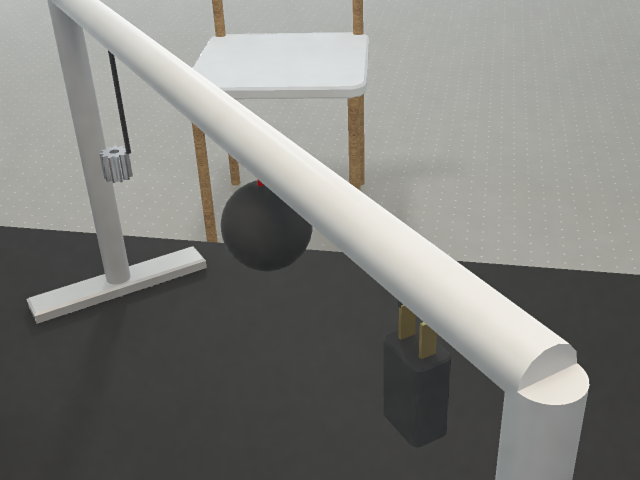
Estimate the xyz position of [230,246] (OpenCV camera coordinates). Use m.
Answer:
(-0.041, 0.003, 0.368)

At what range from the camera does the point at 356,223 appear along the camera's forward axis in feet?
0.92

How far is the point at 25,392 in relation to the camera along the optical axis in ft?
2.07

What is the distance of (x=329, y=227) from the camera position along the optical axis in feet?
0.96

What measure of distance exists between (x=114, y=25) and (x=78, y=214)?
1952 mm

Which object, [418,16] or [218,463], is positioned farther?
[418,16]

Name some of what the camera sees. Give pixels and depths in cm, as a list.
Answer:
- ball (263, 229): 35.7 cm

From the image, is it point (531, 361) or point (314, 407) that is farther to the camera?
point (314, 407)

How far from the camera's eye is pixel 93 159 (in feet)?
2.19

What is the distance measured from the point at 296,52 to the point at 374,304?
149.1 cm

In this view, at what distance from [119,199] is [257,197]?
2.14 meters

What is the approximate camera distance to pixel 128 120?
2936 mm

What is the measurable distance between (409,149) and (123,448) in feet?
7.07

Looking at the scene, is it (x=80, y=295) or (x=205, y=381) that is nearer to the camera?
(x=205, y=381)

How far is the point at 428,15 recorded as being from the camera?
3906 mm

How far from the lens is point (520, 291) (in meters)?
0.72

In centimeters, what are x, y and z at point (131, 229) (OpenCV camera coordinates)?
(-52.7, -2.9, 226.8)

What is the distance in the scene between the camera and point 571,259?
81.02 inches
